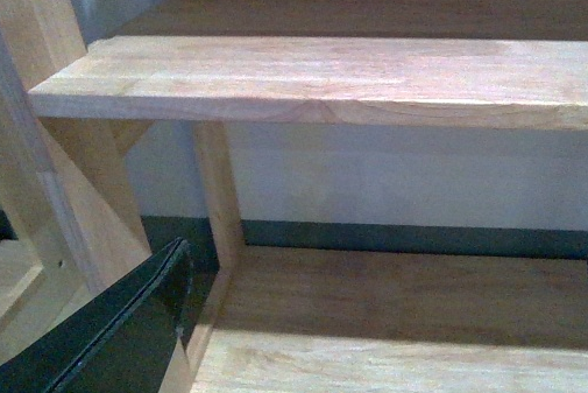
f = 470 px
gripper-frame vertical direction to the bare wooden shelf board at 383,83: down
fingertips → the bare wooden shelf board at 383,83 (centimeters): 19.4
